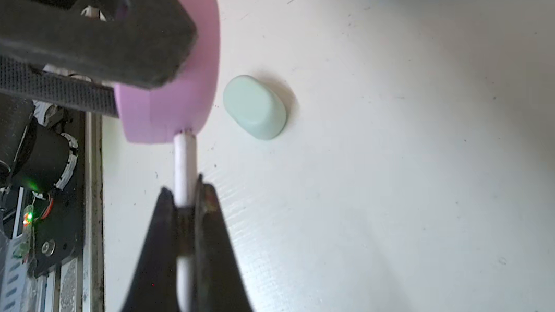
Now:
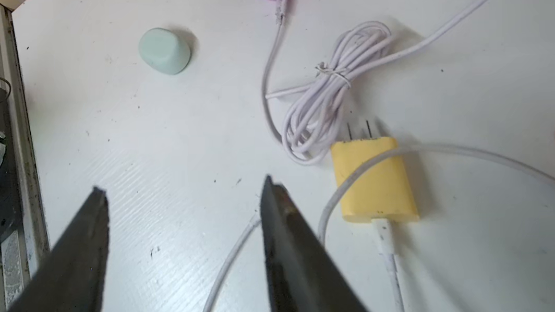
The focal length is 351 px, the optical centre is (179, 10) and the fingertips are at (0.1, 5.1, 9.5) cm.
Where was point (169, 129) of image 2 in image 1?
[250, 213]
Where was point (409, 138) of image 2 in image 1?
out of view
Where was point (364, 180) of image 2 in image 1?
out of view
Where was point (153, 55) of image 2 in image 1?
[241, 115]
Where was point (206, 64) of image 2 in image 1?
[303, 138]
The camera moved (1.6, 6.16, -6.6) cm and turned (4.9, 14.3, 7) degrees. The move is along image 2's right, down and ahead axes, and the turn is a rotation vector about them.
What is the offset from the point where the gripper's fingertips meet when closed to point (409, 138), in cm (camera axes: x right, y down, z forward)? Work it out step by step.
Same point in image 1: out of view, so can't triangulate
Depth by eye ~ 23.8 cm
Right of the camera ~ 15.5 cm
Down from the camera ~ 8.1 cm
Offset = (right, down, depth) - fingertips = (15.5, 8.1, 23.8) - (0.1, 5.1, 9.5) = (15.4, 3.0, 14.3) cm
Between the fingers? no
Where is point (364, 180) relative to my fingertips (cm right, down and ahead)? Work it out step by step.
Same point in image 1: out of view, so can't triangulate
Depth by eye ~ 22.1 cm
Right of the camera ~ 11.6 cm
Down from the camera ~ 10.0 cm
Offset = (right, down, depth) - fingertips = (11.6, 10.0, 22.1) - (0.1, 5.1, 9.5) = (11.5, 4.9, 12.6) cm
Between the fingers? no
